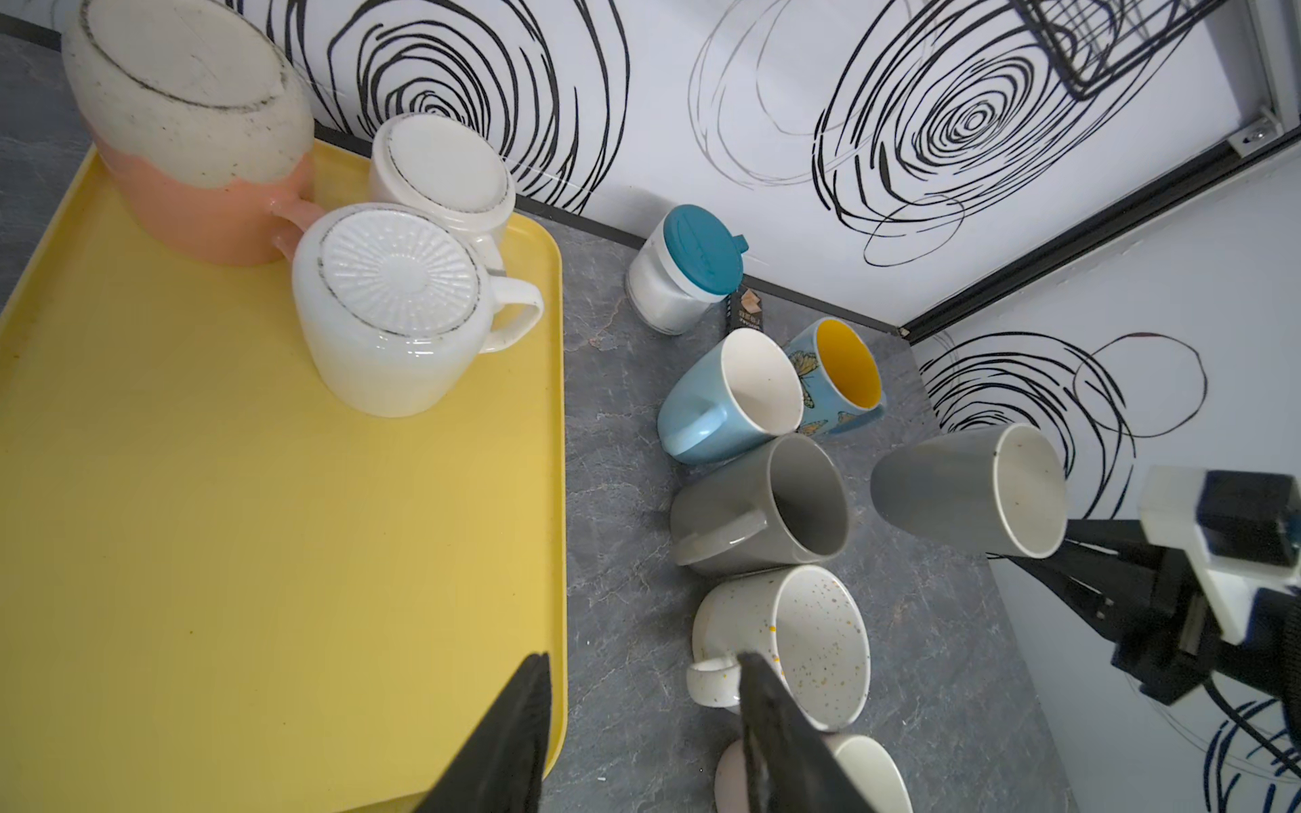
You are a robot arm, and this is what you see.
**Question:** how big is the pale grey mug at <761, 515> lengthwise
**Answer:** Around 13.1 cm long.

**Question:** Which one is farther, camera-wise: the round white mug at <436, 167> or the white glazed ceramic mug at <801, 641>?
**Answer:** That's the white glazed ceramic mug.

**Question:** From the camera's point of view, which is nearer: the yellow plastic tray or the light blue mug at <734, 404>?
**Answer:** That's the yellow plastic tray.

